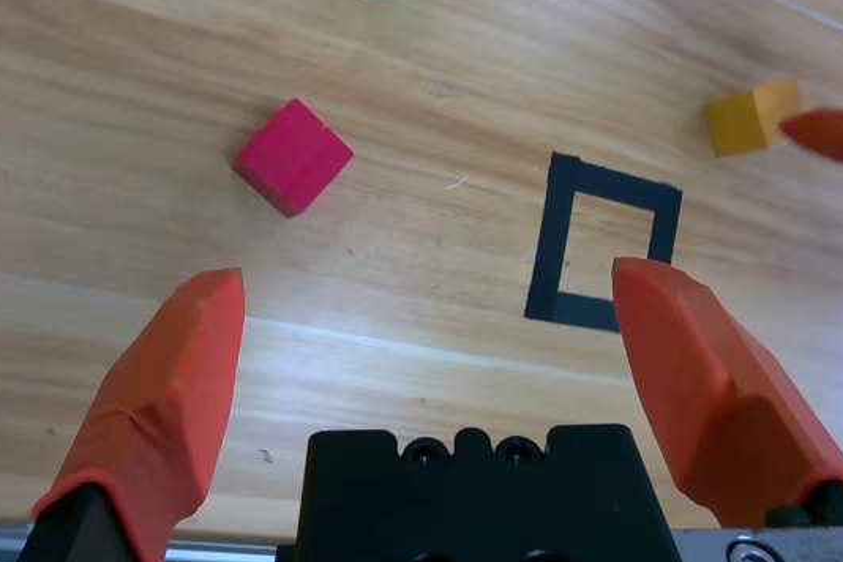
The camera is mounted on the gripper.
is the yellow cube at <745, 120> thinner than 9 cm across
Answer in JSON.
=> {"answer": true}
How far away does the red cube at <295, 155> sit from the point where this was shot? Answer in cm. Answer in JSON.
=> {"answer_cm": 29.2}
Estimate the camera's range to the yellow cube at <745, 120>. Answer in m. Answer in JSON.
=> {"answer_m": 0.391}
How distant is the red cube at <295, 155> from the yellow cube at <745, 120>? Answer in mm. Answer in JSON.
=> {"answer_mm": 290}
